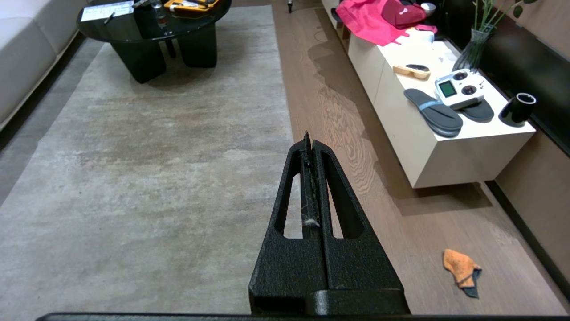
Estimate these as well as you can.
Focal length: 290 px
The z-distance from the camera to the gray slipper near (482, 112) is 107.4 cm.
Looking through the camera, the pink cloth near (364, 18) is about 153.9 cm away.
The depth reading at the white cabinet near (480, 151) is 109.3 cm.
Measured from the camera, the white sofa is 177.8 cm away.
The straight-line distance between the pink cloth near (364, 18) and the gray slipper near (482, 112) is 82.0 cm.
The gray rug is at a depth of 136.9 cm.
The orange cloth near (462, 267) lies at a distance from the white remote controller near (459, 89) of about 68.1 cm.
